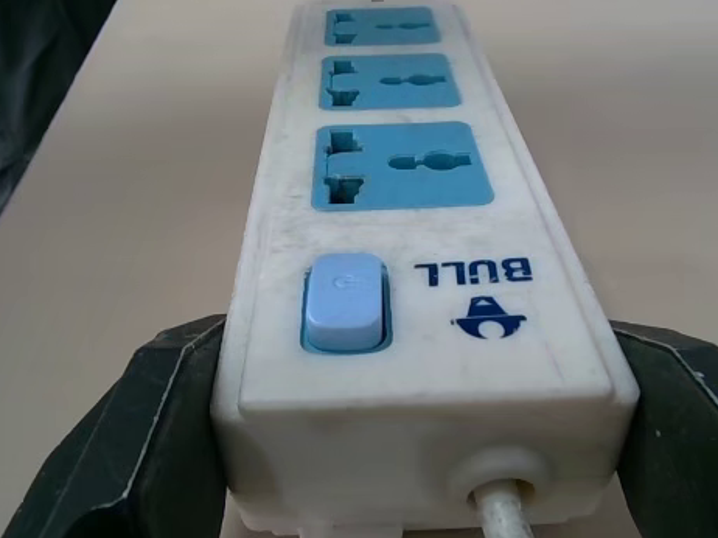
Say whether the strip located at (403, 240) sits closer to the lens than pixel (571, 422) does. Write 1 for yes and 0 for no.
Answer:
0
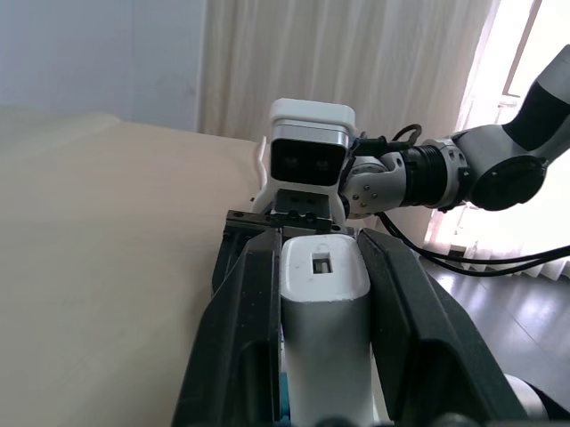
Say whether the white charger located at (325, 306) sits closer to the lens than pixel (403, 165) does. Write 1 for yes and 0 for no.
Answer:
1
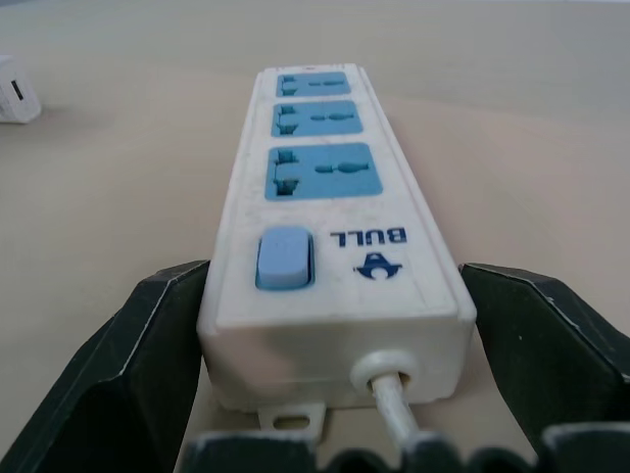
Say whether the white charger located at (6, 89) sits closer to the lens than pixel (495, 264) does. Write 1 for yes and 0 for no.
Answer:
0
